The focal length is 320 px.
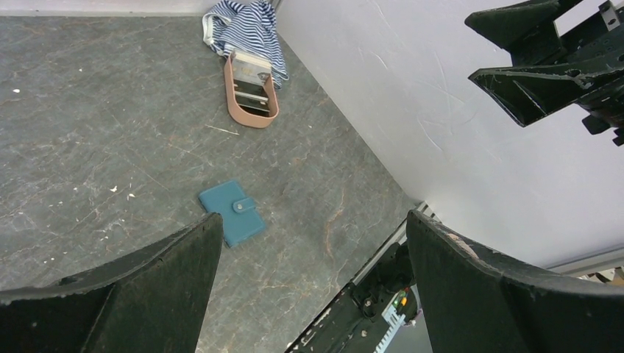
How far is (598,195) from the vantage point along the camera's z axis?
0.650 m

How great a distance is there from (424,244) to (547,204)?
2.500ft

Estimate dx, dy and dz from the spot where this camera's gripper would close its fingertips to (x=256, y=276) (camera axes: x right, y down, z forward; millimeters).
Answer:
(-98, 145, 376)

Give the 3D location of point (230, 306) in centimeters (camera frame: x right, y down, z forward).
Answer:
(-13.1, 19.5, 48.0)

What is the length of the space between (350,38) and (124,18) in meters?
0.524

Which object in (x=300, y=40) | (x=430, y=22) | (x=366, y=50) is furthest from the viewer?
(x=300, y=40)

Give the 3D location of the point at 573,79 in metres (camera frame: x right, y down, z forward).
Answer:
(0.226, -0.086, 0.278)

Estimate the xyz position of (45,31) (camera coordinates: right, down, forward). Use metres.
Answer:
(-0.463, -0.249, 0.538)

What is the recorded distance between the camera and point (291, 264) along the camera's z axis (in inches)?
22.48

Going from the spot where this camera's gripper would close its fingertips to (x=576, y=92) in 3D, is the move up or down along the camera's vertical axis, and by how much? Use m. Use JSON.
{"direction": "up", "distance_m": 0.096}

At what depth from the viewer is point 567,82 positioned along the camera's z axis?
287 millimetres

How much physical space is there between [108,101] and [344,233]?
1.640 ft

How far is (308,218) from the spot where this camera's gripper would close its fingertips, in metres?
0.499

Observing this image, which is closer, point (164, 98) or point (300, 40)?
point (164, 98)

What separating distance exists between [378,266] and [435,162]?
336 mm

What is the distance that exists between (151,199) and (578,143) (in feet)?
2.649

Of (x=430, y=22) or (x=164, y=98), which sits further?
(x=430, y=22)

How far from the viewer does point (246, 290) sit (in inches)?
19.84

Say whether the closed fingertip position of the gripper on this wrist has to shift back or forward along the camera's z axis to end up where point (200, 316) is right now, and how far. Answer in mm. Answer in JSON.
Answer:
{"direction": "back", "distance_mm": 30}

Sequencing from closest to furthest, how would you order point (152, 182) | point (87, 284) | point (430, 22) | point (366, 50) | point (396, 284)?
point (87, 284) < point (152, 182) < point (396, 284) < point (430, 22) < point (366, 50)

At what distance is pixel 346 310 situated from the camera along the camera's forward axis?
58.4 centimetres

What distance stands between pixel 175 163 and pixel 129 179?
78 mm

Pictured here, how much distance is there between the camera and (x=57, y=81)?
1.657 feet

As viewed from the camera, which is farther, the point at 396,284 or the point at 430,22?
the point at 430,22

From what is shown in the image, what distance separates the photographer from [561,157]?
2.175ft

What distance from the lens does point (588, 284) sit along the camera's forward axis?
2.55 inches

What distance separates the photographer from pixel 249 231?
0.540 metres
